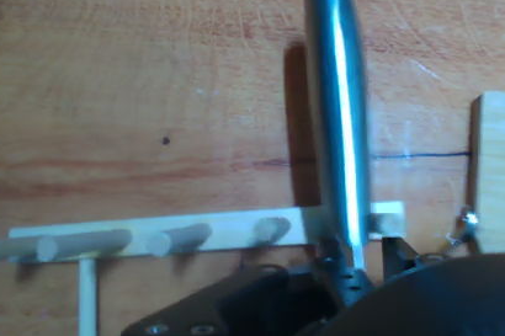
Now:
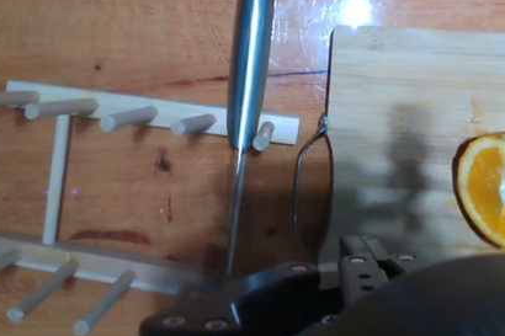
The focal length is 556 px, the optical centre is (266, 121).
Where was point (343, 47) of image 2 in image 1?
[495, 119]
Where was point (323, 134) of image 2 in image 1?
[469, 238]
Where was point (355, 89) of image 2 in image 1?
out of view
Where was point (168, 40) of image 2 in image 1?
[258, 108]
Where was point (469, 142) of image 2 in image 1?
out of view
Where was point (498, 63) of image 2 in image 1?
out of view
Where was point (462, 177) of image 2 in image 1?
out of view
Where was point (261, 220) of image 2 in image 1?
out of view
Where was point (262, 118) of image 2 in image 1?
[385, 213]
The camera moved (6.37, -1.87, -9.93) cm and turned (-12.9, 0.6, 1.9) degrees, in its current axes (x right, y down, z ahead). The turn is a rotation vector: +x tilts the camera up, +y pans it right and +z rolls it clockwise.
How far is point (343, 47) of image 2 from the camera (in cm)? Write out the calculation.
Match in image 1: (495, 119)
Lens distortion: small
With the camera's turn undone = (495, 119) rotated by (12.9, -0.6, -1.9) degrees = (492, -16)
Disparity in x = 492 - 343 = 149 px
Pixels from centre = 492 - 266 = 226 px
Depth = (focal length * move right - pixels from centre * move ahead) / disparity = (556 * 6.37 - 226 * (-9.93)) / 149 = (3541.72 - (-2244.18)) / 149 = 5785.9 / 149 = 38.8 cm
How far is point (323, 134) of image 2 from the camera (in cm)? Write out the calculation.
Match in image 1: (469, 238)
Lens distortion: small
With the camera's turn undone = (469, 238) rotated by (12.9, -0.6, -1.9) degrees = (460, 104)
Disparity in x = 460 - 323 = 137 px
Pixels from centre = 460 - 266 = 194 px
Depth = (focal length * move right - pixels from centre * move ahead) / disparity = (556 * 6.37 - 194 * (-9.93)) / 137 = (3541.72 - (-1926.42)) / 137 = 5468.14 / 137 = 39.9 cm
